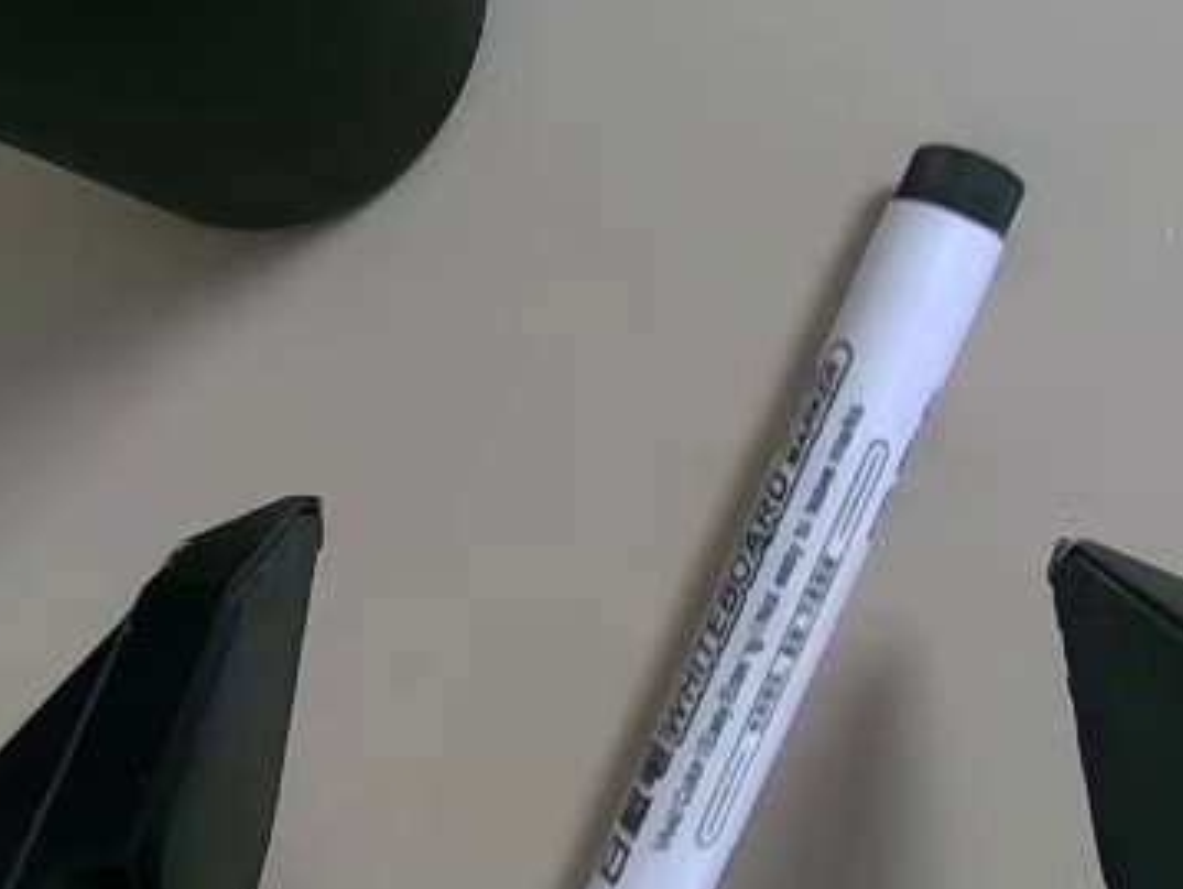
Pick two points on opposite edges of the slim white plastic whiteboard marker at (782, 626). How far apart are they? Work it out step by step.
Actual size ≈ 1.3 cm
Edges: (719, 598), (824, 645)
Size in pixels = √((824 - 719)² + (645 - 598)²) = 115 px
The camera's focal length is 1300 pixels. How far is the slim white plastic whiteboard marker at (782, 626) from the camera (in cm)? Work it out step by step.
Depth = focal length · actual size / size in pixels = 1300 · 1.3 / 115 = 14.7 cm
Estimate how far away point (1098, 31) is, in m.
0.152
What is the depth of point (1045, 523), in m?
0.148
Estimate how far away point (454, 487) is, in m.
0.165
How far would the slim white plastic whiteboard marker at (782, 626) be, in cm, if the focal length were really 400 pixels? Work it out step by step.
Depth = focal length · actual size / size in pixels = 400 · 1.3 / 115 = 4.5 cm
